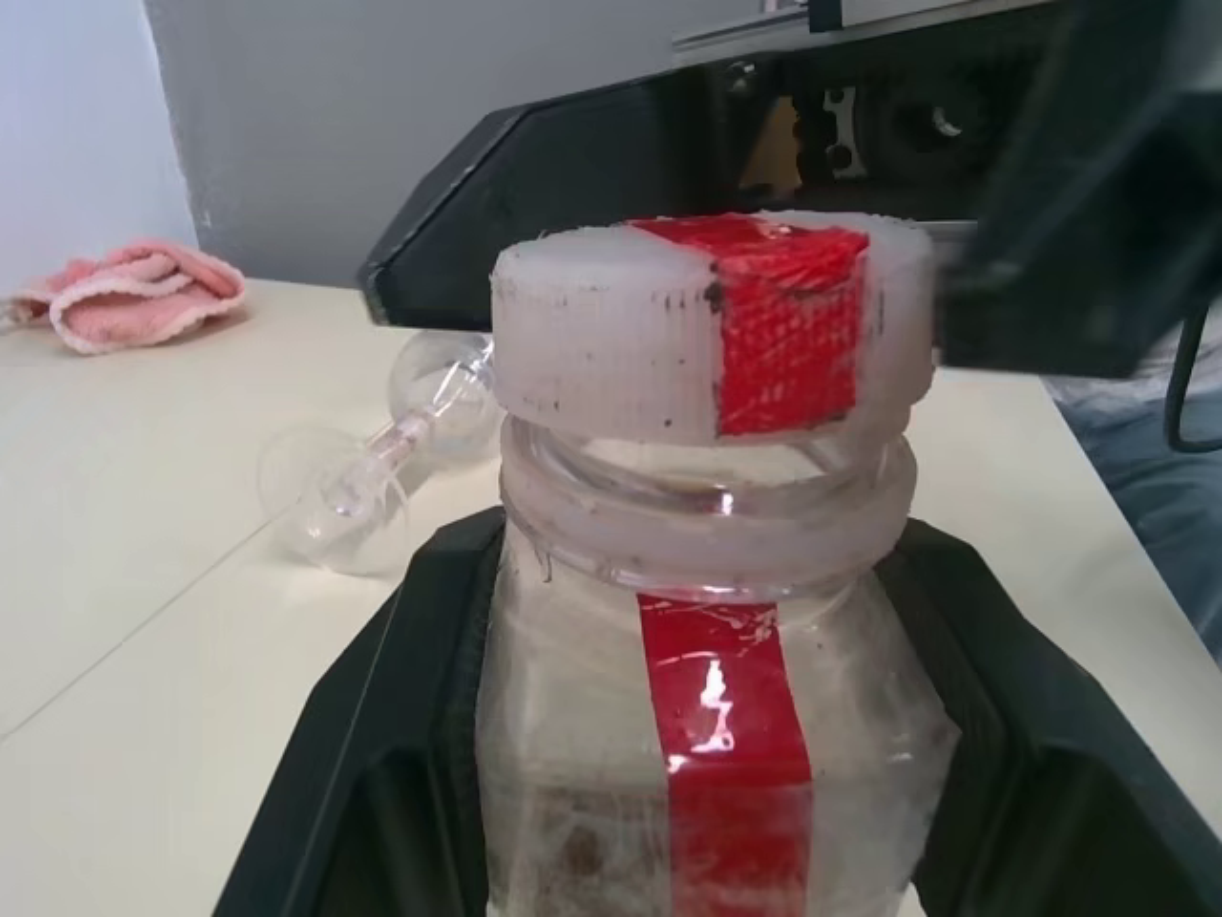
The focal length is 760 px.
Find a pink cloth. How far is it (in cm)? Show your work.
Location: (138, 297)
Endpoints: (50, 319), (234, 269)
Span in the image = sqrt((234 - 50)**2 + (319 - 269)**2) = 191 px
True span ~ 13.1 cm
Depth = focal length * true span / span in the image = 760 * 13.1 / 191 = 52.1 cm
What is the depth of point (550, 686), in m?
0.06
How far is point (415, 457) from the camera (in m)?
0.37
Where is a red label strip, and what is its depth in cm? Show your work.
Location: (736, 755)
Endpoints: (666, 761), (804, 746)
Span in the image = sqrt((804 - 666)**2 + (761 - 746)**2) = 139 px
True span ~ 1.1 cm
Depth = focal length * true span / span in the image = 760 * 1.1 / 139 = 6.0 cm
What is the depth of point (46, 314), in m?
0.56
